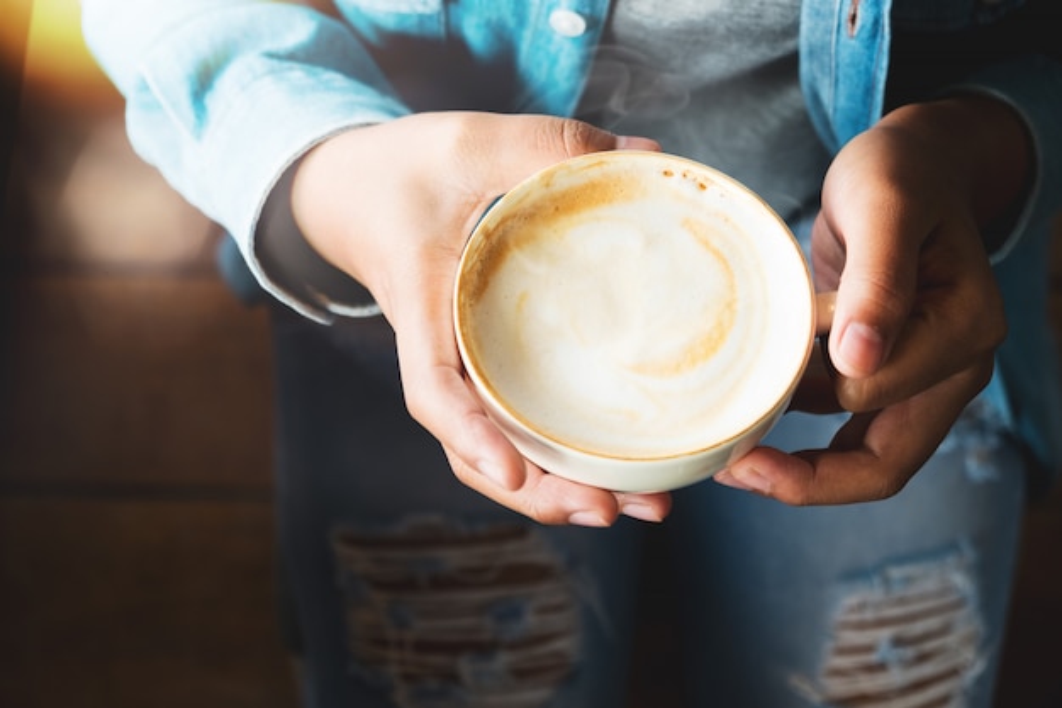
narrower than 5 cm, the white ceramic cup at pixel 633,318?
No.
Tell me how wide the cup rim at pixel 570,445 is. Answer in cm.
Approximately 10.0 cm.
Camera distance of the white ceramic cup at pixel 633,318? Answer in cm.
Approximately 47.4 cm.
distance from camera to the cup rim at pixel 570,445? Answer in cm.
Approximately 43.5 cm.
